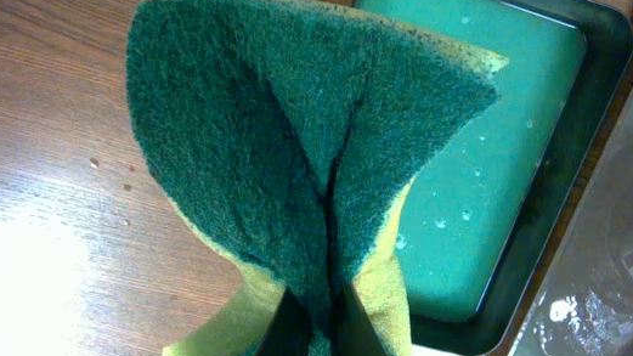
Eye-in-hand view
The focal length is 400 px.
Question: I want to know how far point (258,47) is from the camera. Give it in cm.
Answer: 8.3

Question: What's the depth of point (184,143) in this frame, in cm?
Answer: 8.5

Question: Point (45,214) and point (616,52): which of them is farther from the lens?
Answer: point (45,214)

